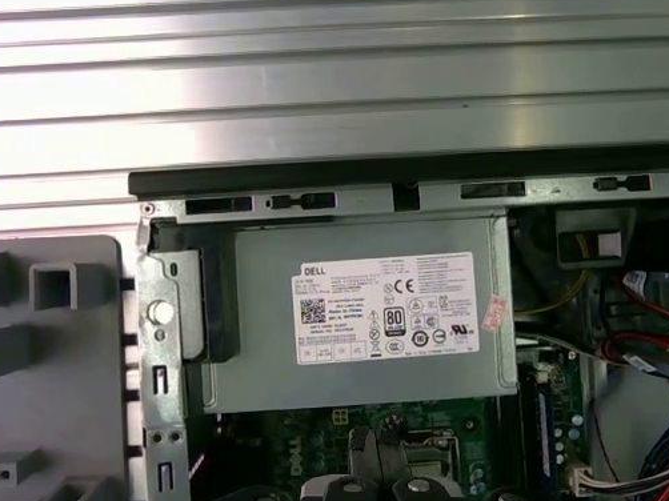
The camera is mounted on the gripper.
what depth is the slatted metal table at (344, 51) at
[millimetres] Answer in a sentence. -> It's roughly 382 millimeters from the lens.
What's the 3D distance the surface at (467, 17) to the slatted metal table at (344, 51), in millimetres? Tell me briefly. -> Estimated: 94 millimeters.
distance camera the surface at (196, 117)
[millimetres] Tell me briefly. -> Depth: 381 millimeters.
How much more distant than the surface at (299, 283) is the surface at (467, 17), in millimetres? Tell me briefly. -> Looks like 160 millimeters.
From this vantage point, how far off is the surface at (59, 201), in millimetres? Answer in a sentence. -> The surface at (59, 201) sits about 380 millimeters away.
